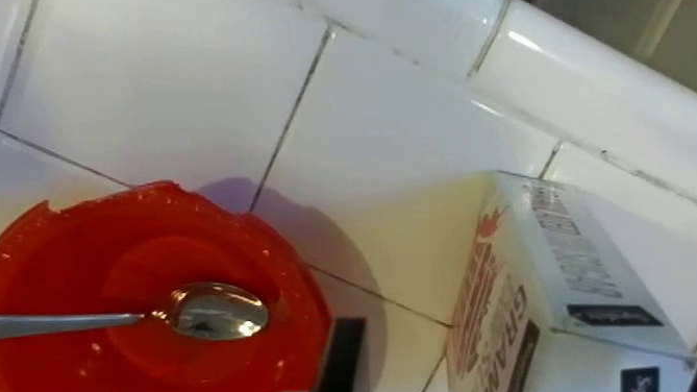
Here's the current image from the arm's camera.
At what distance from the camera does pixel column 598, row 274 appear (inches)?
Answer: 8.7 in
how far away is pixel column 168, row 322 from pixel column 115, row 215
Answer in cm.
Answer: 7.4 cm
